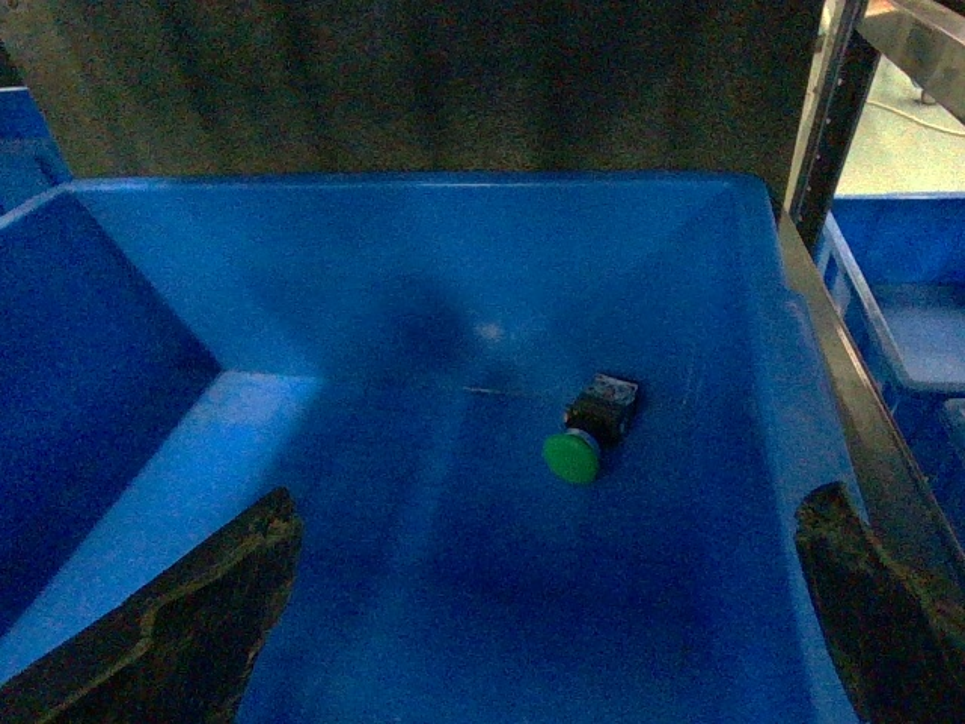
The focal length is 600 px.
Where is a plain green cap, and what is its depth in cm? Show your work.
Pixel: (570, 459)
Edge pixels: (546, 441), (597, 475)
Size in the image = sqrt((597 - 546)^2 + (475 - 441)^2) = 61 px
Actual size ≈ 3.5 cm
Depth = focal length * actual size / size in the image = 600 * 3.5 / 61 = 34.4 cm
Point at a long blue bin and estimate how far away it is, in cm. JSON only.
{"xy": [400, 331], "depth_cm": 41.6}
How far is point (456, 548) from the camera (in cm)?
35.0
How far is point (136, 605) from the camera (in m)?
0.071
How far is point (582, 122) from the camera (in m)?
0.308
